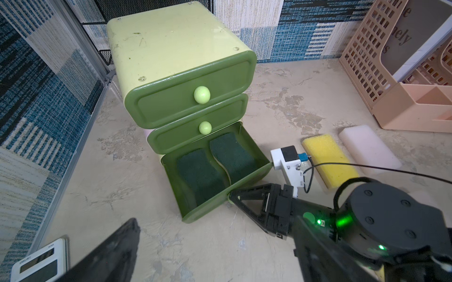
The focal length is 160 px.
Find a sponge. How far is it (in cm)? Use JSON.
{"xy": [320, 146], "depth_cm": 37.9}
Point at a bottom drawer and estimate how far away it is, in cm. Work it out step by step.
Location: (220, 163)
Edge pixels: (173, 191), (255, 143)
Size in pixels = √((255 - 173)² + (191 - 143)²) = 95 px
Actual size ≈ 20.0 cm
Depth = focal length · actual size / size in pixels = 160 · 20.0 / 95 = 33.7 cm
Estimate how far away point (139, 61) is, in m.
0.214
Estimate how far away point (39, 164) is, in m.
0.365
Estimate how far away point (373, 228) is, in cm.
14.5
